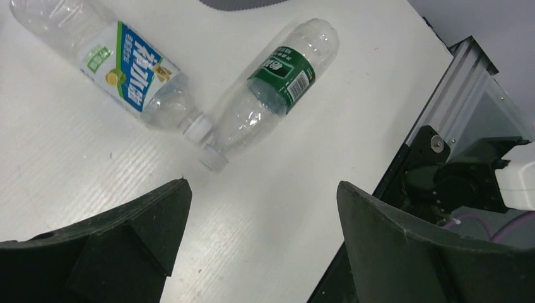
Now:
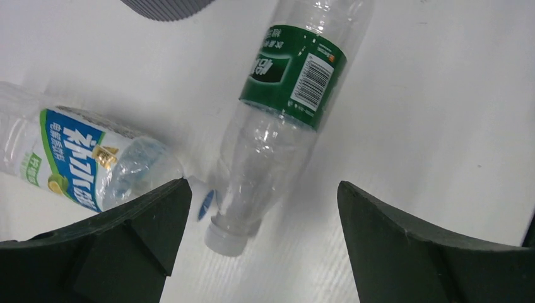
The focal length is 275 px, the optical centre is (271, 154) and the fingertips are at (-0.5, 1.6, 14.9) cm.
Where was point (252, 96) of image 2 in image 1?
[264, 78]
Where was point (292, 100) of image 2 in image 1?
[287, 90]
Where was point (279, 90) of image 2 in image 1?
[281, 81]
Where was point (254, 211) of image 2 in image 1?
[234, 148]
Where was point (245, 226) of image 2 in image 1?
[226, 154]
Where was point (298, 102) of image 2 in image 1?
[289, 93]
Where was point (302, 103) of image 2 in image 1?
[290, 94]
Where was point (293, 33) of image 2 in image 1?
[297, 56]
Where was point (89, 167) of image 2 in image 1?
[146, 75]
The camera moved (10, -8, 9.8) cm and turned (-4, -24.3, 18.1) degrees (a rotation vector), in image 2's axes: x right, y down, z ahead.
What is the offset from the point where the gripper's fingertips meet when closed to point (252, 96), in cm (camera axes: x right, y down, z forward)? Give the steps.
Match in image 1: (264, 78)
Lens distortion: small
Without the rotation = (264, 78) rotated by (4, 24.3, -18.1) degrees = (356, 38)
Parallax in x = 356 - 252 = 104 px
Pixels from centre = 356 - 271 = 85 px
Depth = (focal length * move right - pixels from centre * move ahead) / parallax = (275 * 10 - 85 * 9.8) / 104 = (2750 - 833) / 104 = 1917 / 104 = 18.4 cm
Right of the camera = (x - centre x) * depth / focal length = (252 - 271) * 18.4 / 275 = -1.3 cm
Down from the camera = (y - centre y) * depth / focal length = (96 - 154) * 18.4 / 275 = -3.9 cm
From the fingertips = (right, down, depth) - fingertips = (-1.3, -3.9, 18.4) - (-0.5, 1.6, 14.9) = (-0.8, -5.5, 3.5) cm
If I closed now, would that point be between the fingertips? no
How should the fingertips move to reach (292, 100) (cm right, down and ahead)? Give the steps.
Match in image 1: (287, 90)
Lens distortion: small
Without the rotation = (287, 90) rotated by (4, 24.3, -18.1) degrees = (386, 39)
Parallax in x = 386 - 292 = 94 px
Pixels from centre = 386 - 271 = 115 px
Depth = (focal length * move right - pixels from centre * move ahead) / parallax = (275 * 10 - 115 * 9.8) / 94 = (2750 - 1127) / 94 = 1623 / 94 = 17.3 cm
Right of the camera = (x - centre x) * depth / focal length = (292 - 271) * 17.3 / 275 = 1.3 cm
Down from the camera = (y - centre y) * depth / focal length = (100 - 154) * 17.3 / 275 = -3.4 cm
From the fingertips = (right, down, depth) - fingertips = (1.3, -3.4, 17.3) - (-0.5, 1.6, 14.9) = (1.8, -5.0, 2.4) cm
If I closed now, would that point be between the fingertips? no
